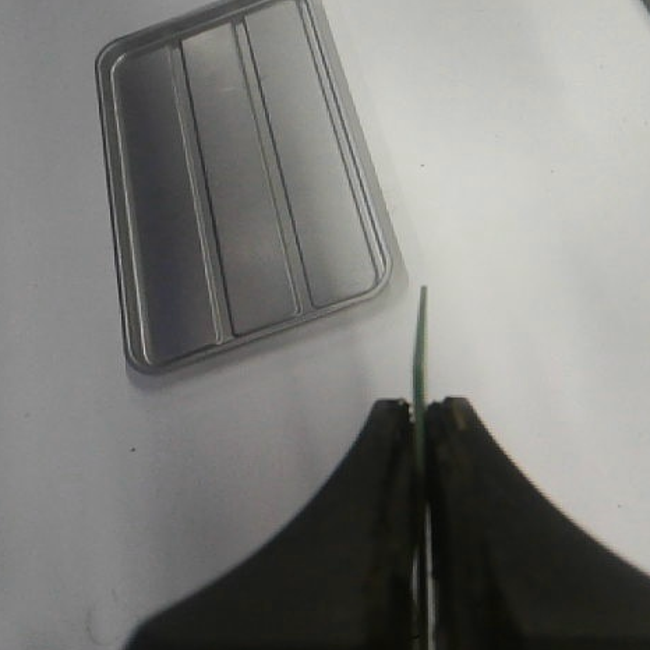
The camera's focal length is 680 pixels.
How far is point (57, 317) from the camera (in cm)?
38.4
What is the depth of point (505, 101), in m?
0.384
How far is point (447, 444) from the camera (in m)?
0.102
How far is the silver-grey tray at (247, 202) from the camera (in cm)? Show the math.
Actual size ≈ 14.8 cm
Edge pixels: (112, 211), (357, 131)
Apparent size = √((357 - 112)² + (211 - 131)²) = 258 px
Depth = focal length · actual size / apparent size = 680 · 14.8 / 258 = 39.0 cm
